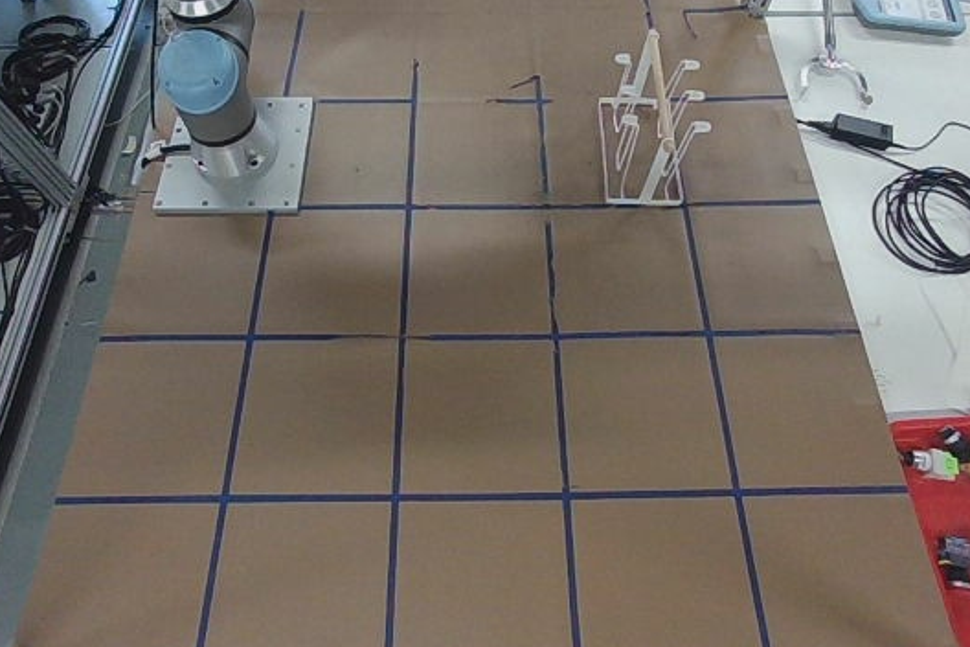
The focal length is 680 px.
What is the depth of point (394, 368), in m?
1.035
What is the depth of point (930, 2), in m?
1.480
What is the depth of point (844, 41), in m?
1.460
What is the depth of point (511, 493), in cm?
94.8
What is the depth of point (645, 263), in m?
1.121
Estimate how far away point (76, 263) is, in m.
2.049
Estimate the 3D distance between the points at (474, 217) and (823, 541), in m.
0.693
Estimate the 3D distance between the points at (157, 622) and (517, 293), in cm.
66.5
